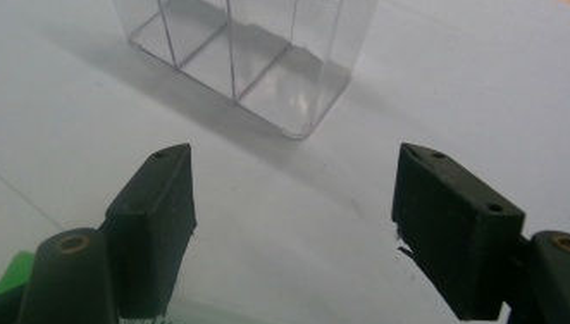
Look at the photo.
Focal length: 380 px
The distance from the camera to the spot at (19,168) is 17.3 centimetres.
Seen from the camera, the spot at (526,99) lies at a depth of 21.8 centimetres.
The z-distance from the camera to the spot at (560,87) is 22.4 centimetres.
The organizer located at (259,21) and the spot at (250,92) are 4.5 centimetres apart.
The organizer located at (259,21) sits 15.0 centimetres from the camera.
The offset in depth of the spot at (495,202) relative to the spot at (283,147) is -11.6 centimetres.
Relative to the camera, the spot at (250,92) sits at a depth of 18.8 centimetres.
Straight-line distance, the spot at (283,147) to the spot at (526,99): 14.2 centimetres.
